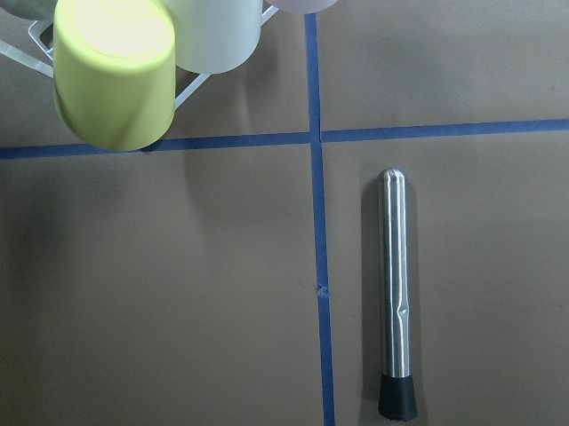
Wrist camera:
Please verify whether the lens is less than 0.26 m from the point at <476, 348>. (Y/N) N.
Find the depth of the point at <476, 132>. 35.3 cm.
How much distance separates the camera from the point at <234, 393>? 36.2 cm.
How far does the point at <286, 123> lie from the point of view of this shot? 35.4 cm.
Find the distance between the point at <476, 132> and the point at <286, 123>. 16.2 cm.
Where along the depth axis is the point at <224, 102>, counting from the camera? 35.3 cm.
